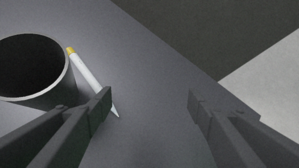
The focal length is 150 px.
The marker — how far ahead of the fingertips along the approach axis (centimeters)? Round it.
Estimated 9 centimeters.
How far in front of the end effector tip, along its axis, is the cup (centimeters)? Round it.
Still 5 centimeters.
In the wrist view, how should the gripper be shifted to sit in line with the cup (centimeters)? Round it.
15 centimeters to the left and 1 centimeter up to line up with the cup.
